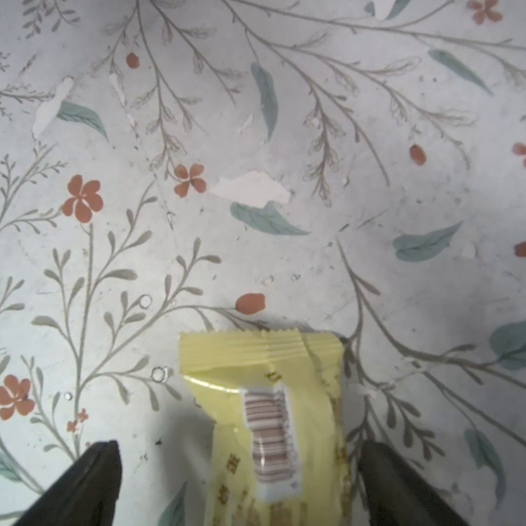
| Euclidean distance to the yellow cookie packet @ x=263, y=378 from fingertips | 2.5 cm |
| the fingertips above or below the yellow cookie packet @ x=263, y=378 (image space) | below |
